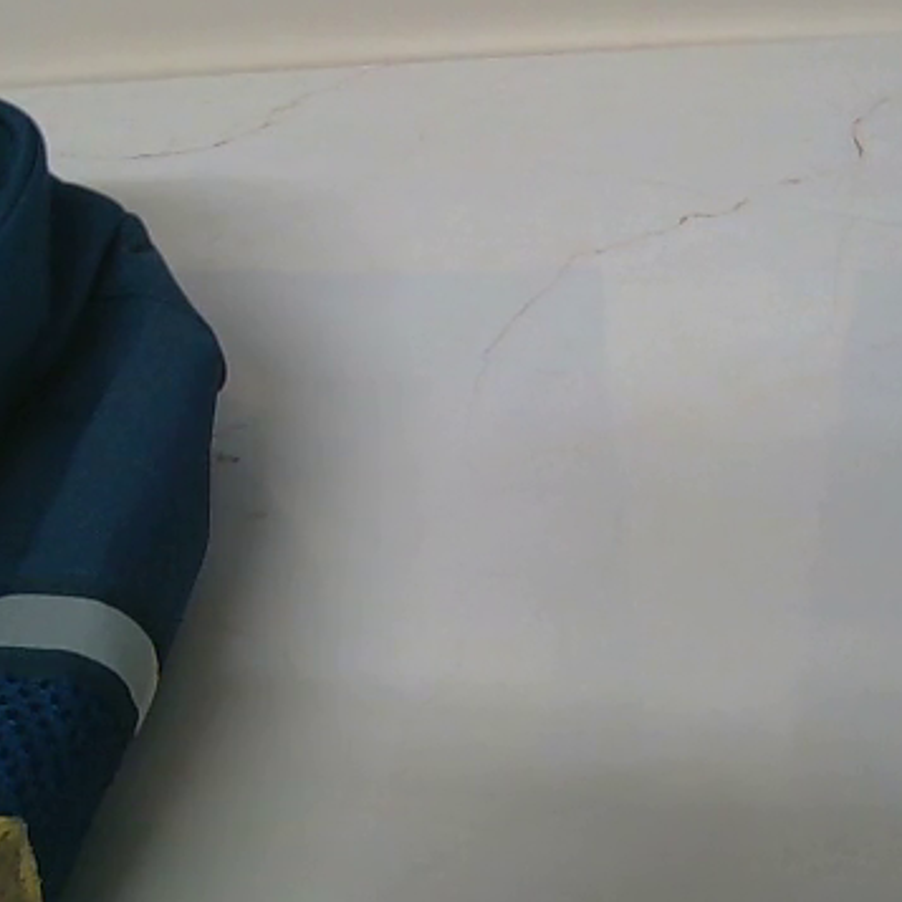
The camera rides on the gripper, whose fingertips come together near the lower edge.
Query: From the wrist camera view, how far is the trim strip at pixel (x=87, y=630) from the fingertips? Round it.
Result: 10 cm
